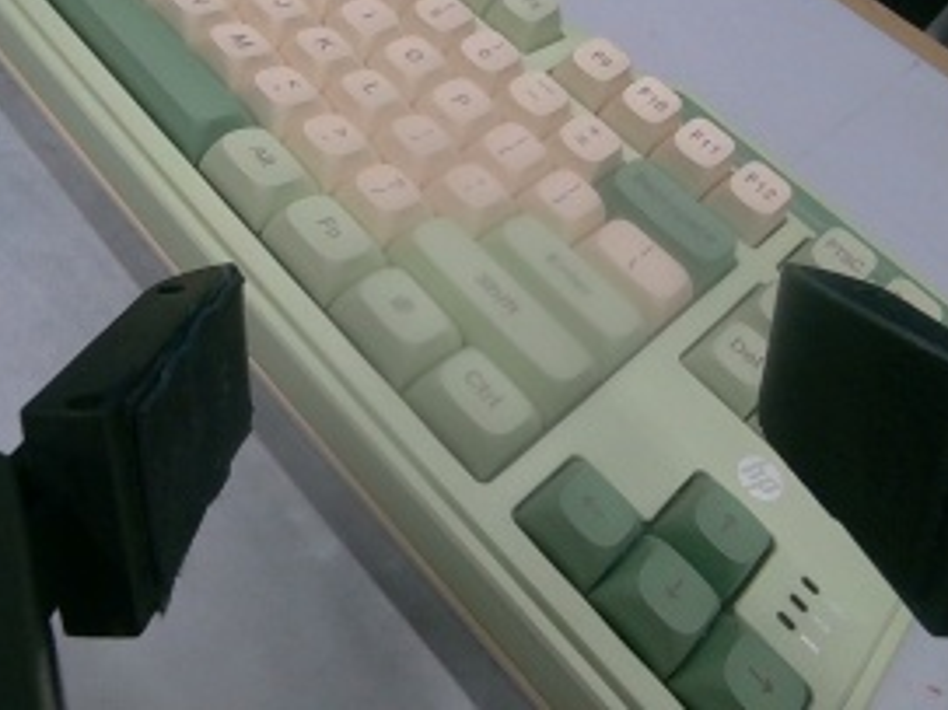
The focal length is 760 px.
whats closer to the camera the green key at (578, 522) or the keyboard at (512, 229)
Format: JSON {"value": "green key"}
